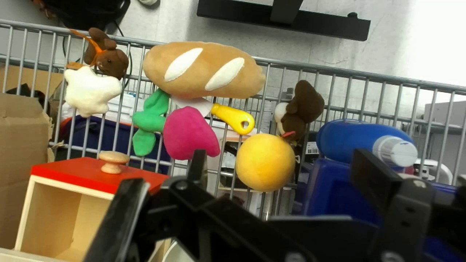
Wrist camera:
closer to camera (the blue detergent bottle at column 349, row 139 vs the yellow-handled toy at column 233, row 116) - The blue detergent bottle
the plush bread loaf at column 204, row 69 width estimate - 2 inches
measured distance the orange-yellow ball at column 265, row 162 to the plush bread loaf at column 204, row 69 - 5 inches
